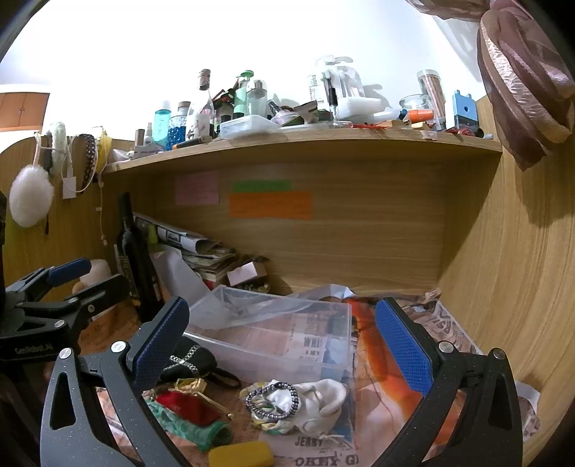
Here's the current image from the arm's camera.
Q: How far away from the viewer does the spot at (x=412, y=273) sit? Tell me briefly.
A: Approximately 456mm.
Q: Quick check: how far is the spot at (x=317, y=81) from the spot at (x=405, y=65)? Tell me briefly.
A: That's roughly 243mm.
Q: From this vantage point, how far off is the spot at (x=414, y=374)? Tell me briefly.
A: It's about 62mm away.
